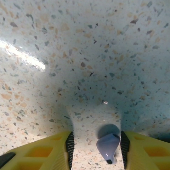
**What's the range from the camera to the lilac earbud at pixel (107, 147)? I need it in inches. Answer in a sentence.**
The camera sees the lilac earbud at pixel (107, 147) at a depth of 3.4 inches.

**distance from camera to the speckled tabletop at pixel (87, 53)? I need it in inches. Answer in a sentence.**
The range from the camera to the speckled tabletop at pixel (87, 53) is 2.7 inches.

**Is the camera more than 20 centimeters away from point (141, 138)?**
No

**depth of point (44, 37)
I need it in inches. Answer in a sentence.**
In this image, the depth of point (44, 37) is roughly 2.7 inches.

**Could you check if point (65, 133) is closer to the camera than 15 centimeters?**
Yes

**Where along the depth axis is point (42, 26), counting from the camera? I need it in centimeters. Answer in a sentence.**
Seen from the camera, point (42, 26) lies at a depth of 6.5 centimeters.

